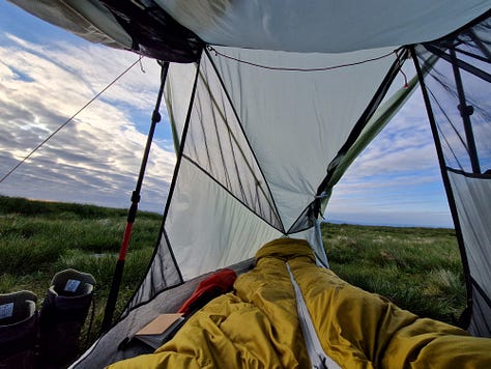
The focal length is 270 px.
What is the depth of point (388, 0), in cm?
64.3
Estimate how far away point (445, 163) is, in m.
0.967
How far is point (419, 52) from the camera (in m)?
0.964
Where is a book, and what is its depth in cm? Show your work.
Pixel: (160, 330)
Opposite edges: (140, 340), (182, 315)
Size in the image = √((182 − 140)² + (340 − 315)²) = 49 px
Physical size ≈ 14.0 cm
Depth = focal length × physical size ÷ size in the image = 270 × 14.0 ÷ 49 = 77.1 cm
